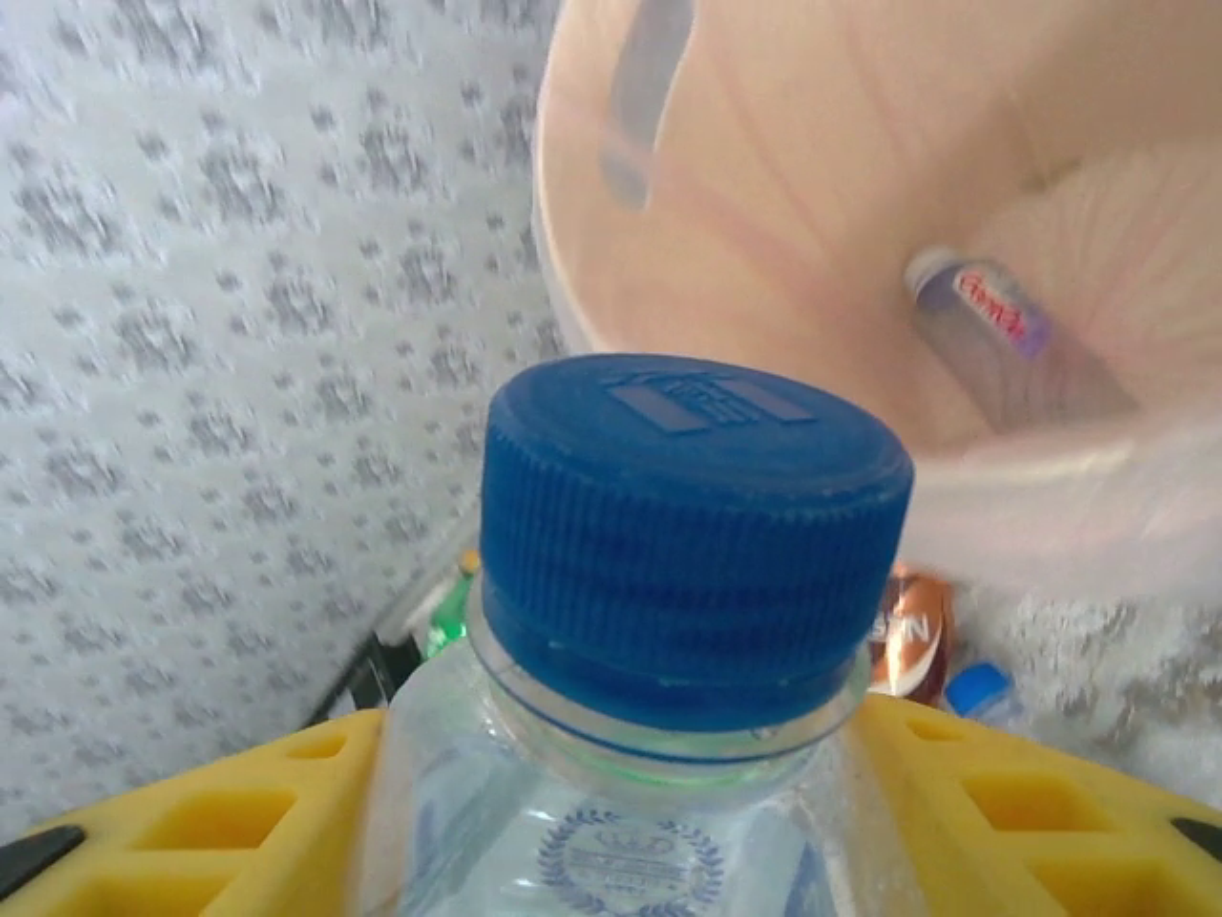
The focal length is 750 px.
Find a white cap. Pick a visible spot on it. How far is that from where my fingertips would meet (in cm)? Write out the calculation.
Where the fingertips would meet: at (621, 741), depth ≈ 9.3 cm
White cap: at (930, 258), depth ≈ 41.7 cm
Ahead = object depth - fingertip depth = 41.7 - 9.3 = 32.4 cm
Right of the fingertips ≈ 17.7 cm
Down from the fingertips ≈ -14.8 cm
Distance = √(ahead² + right² + down²) = √(32.4² + 17.7² + (-14.8)²) = 39.8 cm
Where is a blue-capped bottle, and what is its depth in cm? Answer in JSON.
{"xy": [625, 749], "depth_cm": 7.3}
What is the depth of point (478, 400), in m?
0.62
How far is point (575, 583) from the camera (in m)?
0.07
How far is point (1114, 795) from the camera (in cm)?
6.6
